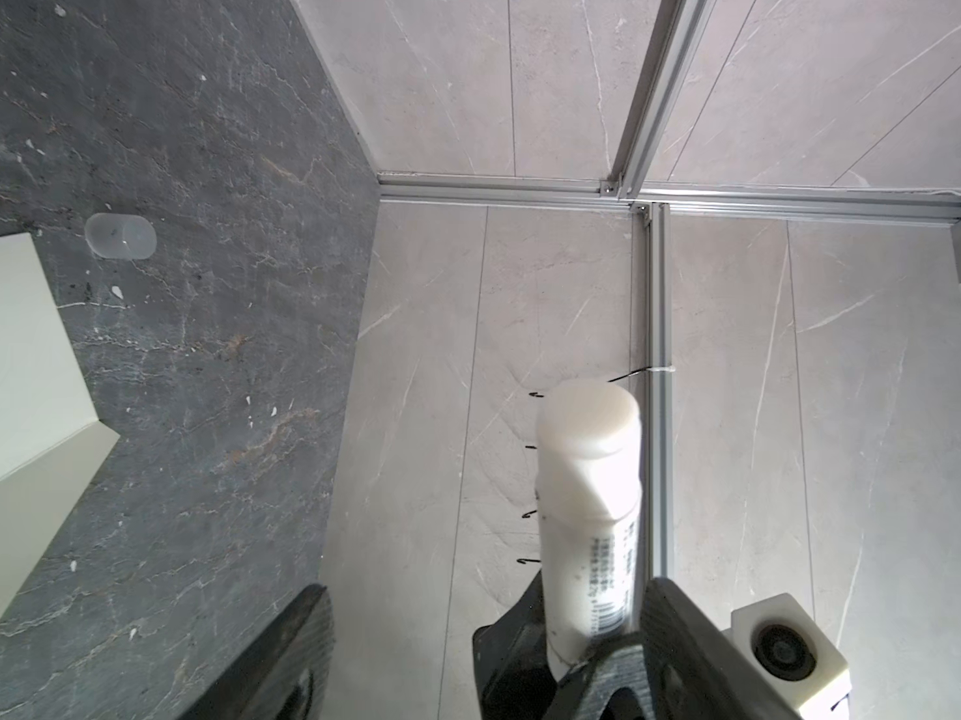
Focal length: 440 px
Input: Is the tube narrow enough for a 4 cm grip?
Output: yes
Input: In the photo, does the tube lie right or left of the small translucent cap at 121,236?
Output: right
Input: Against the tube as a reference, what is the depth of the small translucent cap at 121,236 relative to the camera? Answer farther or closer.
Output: farther
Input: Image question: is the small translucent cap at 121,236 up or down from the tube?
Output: up
